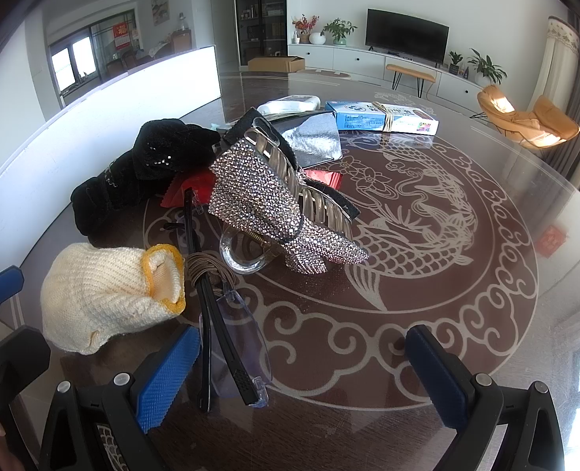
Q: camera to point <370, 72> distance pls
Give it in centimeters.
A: 208.8cm
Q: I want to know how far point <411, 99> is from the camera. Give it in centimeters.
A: 36.5cm
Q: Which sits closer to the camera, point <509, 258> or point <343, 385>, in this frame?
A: point <343, 385>
